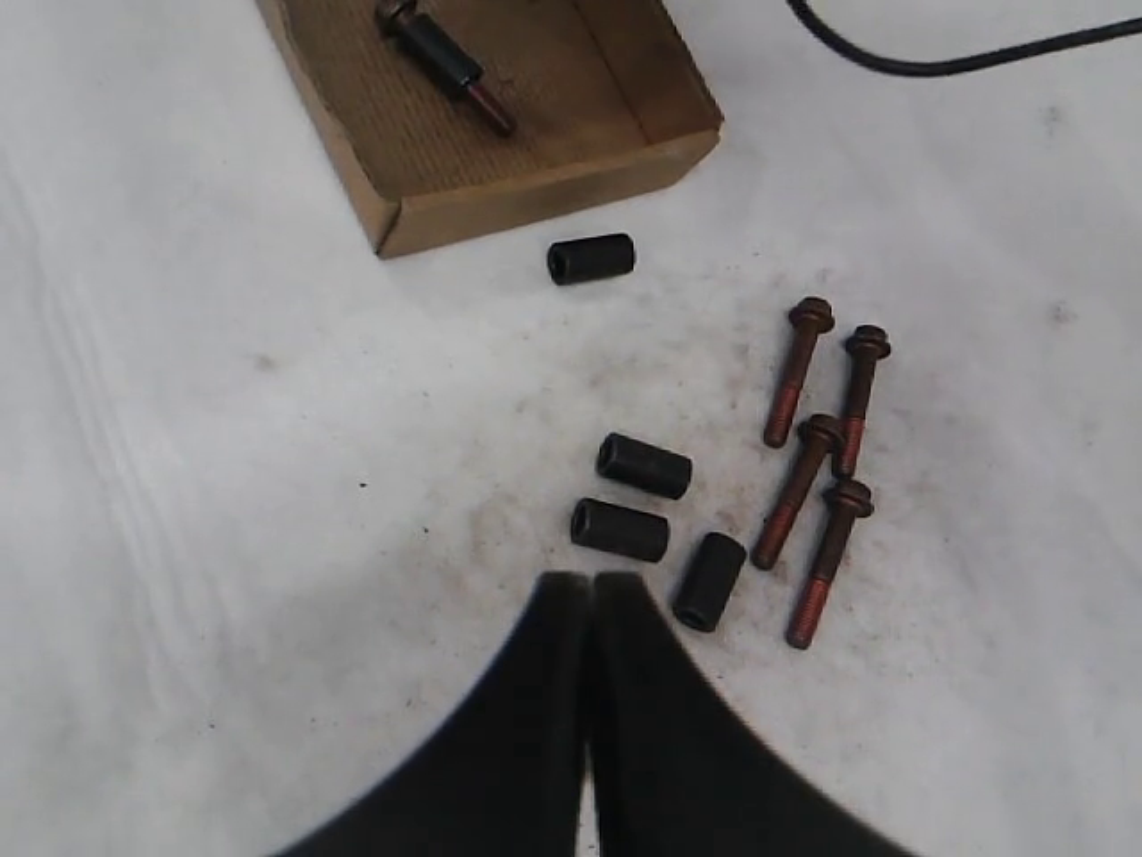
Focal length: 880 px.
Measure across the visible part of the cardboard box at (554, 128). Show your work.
Actual size ≈ 16.7 cm
Edge pixels: (318, 128), (718, 128)
Size in the image = 718 − 318 = 400 px
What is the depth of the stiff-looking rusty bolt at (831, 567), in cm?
36.1
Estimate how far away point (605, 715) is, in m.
0.094
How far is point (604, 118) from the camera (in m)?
0.405
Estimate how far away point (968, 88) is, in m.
0.520
